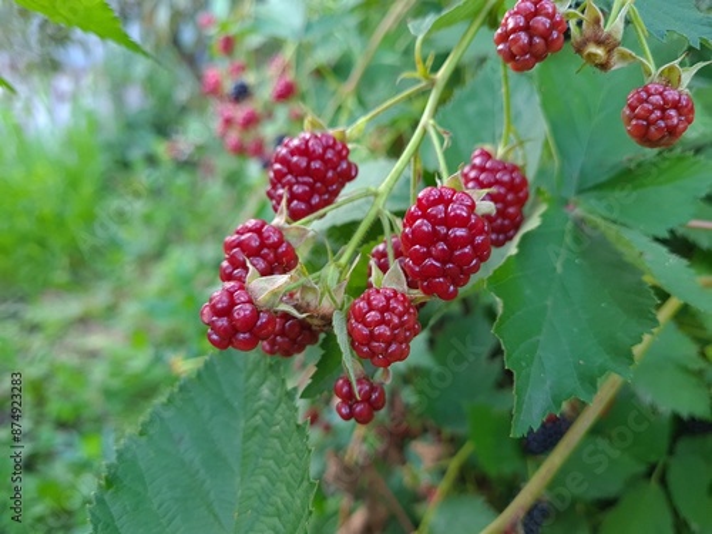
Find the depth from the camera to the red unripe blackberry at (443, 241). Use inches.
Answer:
roughly 7.3 in
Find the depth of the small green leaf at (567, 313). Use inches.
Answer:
roughly 8.3 in
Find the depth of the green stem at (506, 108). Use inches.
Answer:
roughly 8.6 in
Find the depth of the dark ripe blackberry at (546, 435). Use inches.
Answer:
roughly 9.7 in
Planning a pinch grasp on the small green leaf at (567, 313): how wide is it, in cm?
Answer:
roughly 3.4 cm
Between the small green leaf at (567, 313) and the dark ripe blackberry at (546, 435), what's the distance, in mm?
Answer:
roughly 47 mm
